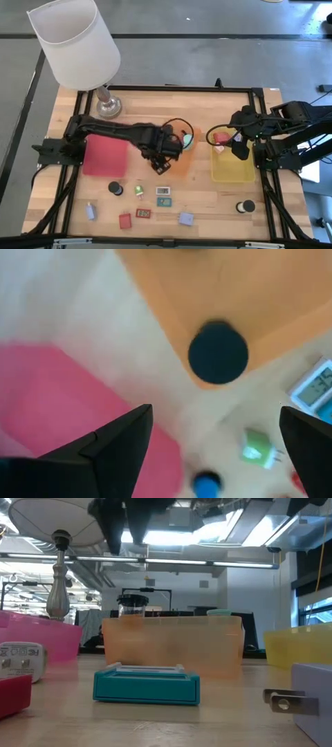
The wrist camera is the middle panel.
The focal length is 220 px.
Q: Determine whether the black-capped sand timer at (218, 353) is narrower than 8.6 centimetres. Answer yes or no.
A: Yes.
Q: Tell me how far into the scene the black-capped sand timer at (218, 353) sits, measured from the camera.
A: 17.0 centimetres.
